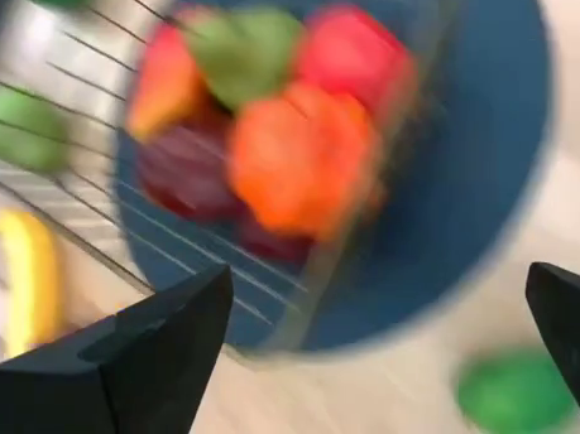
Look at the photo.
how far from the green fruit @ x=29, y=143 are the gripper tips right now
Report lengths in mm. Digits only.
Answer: 419
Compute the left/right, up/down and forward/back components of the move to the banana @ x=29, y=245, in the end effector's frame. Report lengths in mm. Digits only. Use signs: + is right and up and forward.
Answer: -300, -108, 245
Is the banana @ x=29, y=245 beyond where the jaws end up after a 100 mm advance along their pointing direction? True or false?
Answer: true
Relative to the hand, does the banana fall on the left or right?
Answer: left
